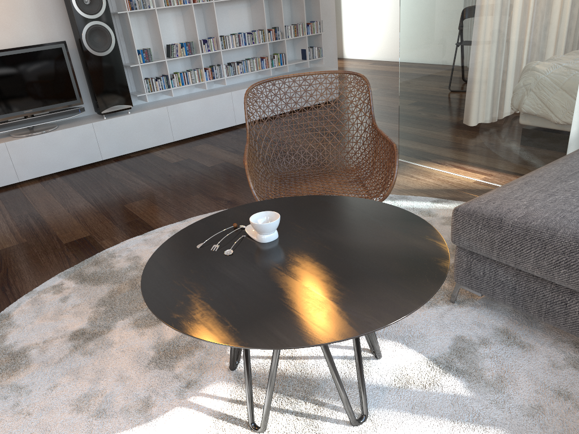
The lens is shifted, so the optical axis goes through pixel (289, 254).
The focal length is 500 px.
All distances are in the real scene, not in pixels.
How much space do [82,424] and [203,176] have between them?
2287 mm

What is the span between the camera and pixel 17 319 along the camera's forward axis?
6.89 feet

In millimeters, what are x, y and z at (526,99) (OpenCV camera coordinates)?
(1224, -799, 2580)

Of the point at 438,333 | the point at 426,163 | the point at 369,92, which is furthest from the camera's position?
the point at 426,163

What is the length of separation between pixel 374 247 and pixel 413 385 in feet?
1.57

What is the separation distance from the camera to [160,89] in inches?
170

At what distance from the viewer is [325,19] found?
5.34 metres

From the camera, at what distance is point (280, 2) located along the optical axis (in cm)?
474

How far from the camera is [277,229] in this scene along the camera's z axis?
1.55m

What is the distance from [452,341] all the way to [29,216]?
2726 millimetres

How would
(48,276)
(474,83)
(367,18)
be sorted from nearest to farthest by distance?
(48,276) → (474,83) → (367,18)

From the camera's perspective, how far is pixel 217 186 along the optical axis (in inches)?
132

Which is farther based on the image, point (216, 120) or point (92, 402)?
point (216, 120)

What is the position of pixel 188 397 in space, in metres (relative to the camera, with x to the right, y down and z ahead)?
(-0.32, 0.46, 1.59)

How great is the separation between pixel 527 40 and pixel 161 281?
221 cm

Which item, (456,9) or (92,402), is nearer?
(92,402)

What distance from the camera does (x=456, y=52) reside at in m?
2.81

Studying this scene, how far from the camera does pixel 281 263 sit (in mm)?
1360

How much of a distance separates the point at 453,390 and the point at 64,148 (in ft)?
11.5

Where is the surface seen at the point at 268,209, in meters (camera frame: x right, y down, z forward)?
(-0.07, -0.15, 1.70)

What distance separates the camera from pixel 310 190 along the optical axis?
102 inches

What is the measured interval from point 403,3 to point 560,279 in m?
2.16

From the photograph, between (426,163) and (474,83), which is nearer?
(474,83)
